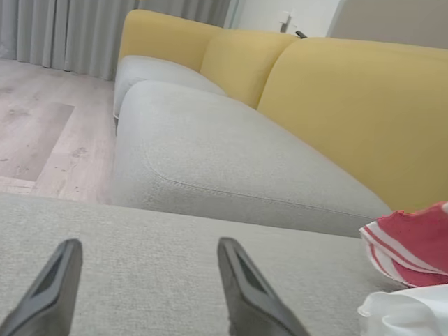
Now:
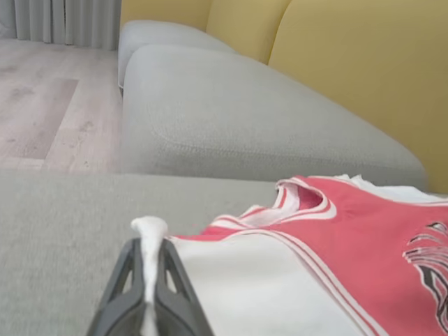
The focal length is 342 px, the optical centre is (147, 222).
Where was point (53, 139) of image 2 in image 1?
[45, 162]
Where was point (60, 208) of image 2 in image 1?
[63, 238]
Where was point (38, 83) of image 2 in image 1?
[34, 105]
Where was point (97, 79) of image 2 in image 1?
[92, 107]
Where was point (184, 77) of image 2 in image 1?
[179, 116]
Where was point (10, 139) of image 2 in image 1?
[3, 159]
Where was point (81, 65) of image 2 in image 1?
[78, 92]
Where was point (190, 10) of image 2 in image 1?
[186, 50]
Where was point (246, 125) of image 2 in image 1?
[236, 168]
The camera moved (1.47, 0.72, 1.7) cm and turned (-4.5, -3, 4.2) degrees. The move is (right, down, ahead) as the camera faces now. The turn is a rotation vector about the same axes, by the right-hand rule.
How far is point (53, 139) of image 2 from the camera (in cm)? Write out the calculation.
Match in image 1: (45, 162)
Lens distortion: small
Without the rotation = (45, 162) rotated by (4.5, 3, -4.2) degrees = (58, 142)
Parallax in x = 58 − 53 = 5 px, too small to triangulate
Estimated depth ≈ 131.4 cm
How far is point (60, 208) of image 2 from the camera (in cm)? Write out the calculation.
Match in image 1: (63, 238)
Lens distortion: small
Without the rotation = (63, 238) rotated by (4.5, 3, -4.2) degrees = (82, 216)
Parallax in x = 82 − 60 = 22 px
Pixels from centre = 82 − 147 = -65 px
Depth = (focal length × move right − pixels from centre × move ahead) ÷ parallax = (342 × 1.47 − (-65) × 1.7) ÷ 22 = (502.74 − (-110.5)) ÷ 22 = 613.24 ÷ 22 = 27.9 cm
